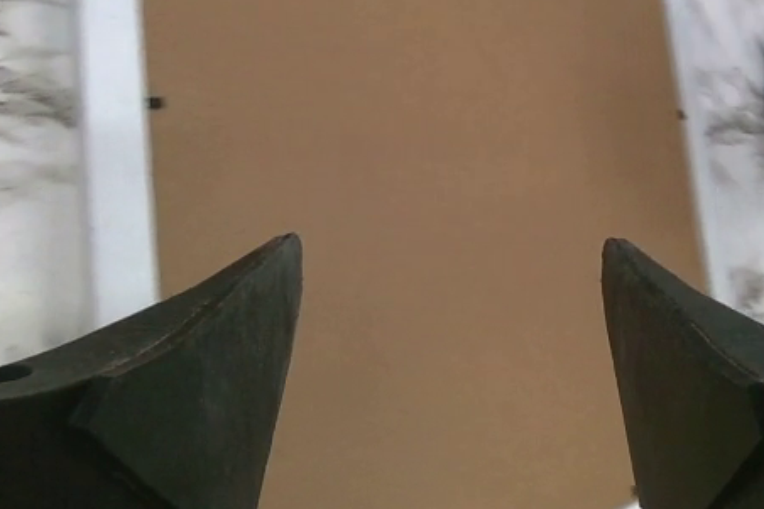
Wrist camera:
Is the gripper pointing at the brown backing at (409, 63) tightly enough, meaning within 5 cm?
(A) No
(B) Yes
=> A
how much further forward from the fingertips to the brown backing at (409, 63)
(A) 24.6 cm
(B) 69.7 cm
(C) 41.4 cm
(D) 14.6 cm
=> D
